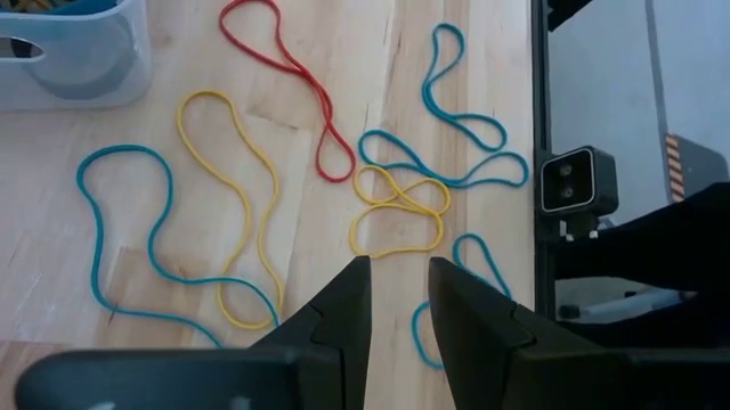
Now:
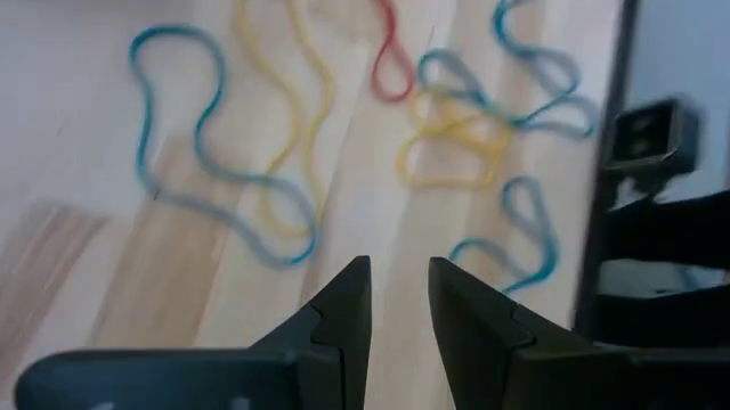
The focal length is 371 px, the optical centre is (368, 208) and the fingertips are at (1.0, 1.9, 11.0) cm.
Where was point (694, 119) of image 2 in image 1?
[607, 163]
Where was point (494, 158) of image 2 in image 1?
[441, 219]
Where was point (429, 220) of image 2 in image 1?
[388, 289]
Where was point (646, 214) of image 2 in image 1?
[586, 249]
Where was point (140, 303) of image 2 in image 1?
out of view
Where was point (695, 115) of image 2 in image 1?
[608, 160]
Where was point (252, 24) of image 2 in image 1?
[192, 133]
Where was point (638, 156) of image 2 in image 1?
[567, 201]
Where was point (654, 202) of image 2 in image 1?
[590, 237]
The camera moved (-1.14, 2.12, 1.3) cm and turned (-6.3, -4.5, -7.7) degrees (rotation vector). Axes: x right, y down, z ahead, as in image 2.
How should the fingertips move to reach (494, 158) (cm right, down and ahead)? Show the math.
Match in image 1: (441, 219)
Lens distortion: small
Without the rotation = (441, 219) rotated by (6.3, 4.5, 7.7) degrees = (472, 190)
Shift in y = 190 - 158 = 32 px
Pixels from centre = 190 - 208 = -18 px
Depth = (focal length * move down - pixels from centre * move ahead) / shift = (371 * 2.12 - (-18) * 1.3) / 32 = (786.52 - (-23.4)) / 32 = 809.92 / 32 = 25.3 cm
Right of the camera = (x - centre x) * depth / focal length = (494 - 368) * 25.3 / 371 = 8.6 cm
Down from the camera = (y - centre y) * depth / focal length = (158 - 208) * 25.3 / 371 = -3.4 cm
From the fingertips = (right, down, depth) - fingertips = (8.6, -3.4, 25.3) - (1.0, 1.9, 11.0) = (7.6, -5.3, 14.3) cm
Between the fingers? no
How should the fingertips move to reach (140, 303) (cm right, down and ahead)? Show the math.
Match in image 1: out of view, so can't triangulate
Depth by eye ≈ 17.4 cm
Right of the camera = (x - centre x) * depth / focal length = (140 - 368) * 17.4 / 371 = -10.7 cm
Down from the camera = (y - centre y) * depth / focal length = (303 - 208) * 17.4 / 371 = 4.5 cm
From the fingertips = (right, down, depth) - fingertips = (-10.7, 4.5, 17.4) - (1.0, 1.9, 11.0) = (-11.7, 2.6, 6.4) cm
Between the fingers? no
